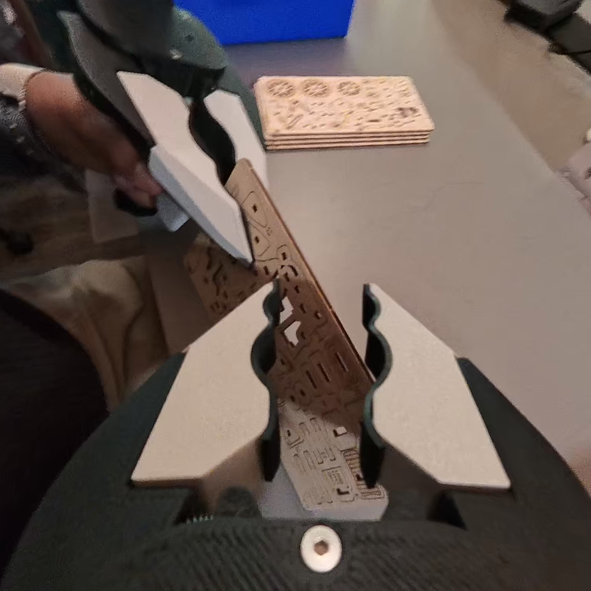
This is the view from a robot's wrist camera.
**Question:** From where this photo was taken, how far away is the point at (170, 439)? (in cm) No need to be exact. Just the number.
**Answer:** 7

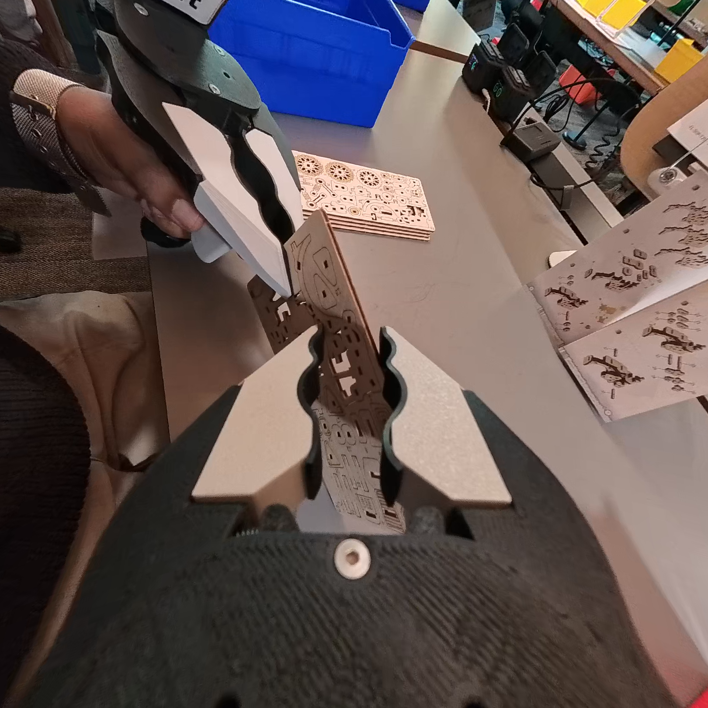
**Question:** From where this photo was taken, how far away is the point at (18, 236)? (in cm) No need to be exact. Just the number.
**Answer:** 89

